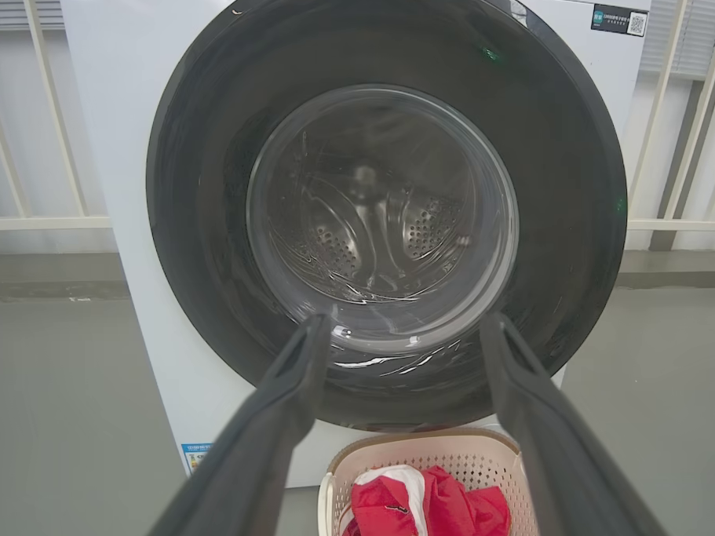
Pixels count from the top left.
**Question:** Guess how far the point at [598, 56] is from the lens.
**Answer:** around 40.7 centimeters

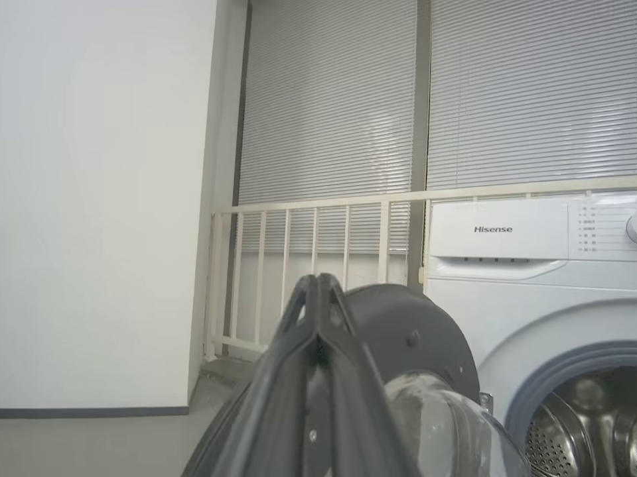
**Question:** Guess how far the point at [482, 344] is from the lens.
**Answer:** around 50.9 centimeters

